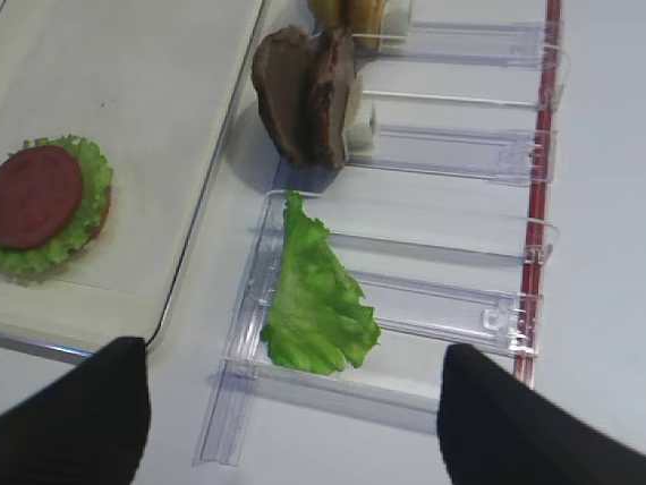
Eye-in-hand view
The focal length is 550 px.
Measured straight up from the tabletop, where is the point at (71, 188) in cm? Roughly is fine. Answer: 3 cm
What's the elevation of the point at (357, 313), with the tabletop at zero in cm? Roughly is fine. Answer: 8 cm
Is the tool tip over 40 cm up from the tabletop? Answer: Nope
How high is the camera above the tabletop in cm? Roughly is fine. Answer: 35 cm
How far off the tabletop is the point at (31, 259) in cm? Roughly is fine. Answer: 3 cm
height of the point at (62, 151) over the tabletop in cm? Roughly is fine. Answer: 3 cm
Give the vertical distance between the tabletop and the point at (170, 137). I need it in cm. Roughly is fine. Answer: 0 cm
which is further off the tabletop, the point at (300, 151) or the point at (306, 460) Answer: The point at (300, 151)
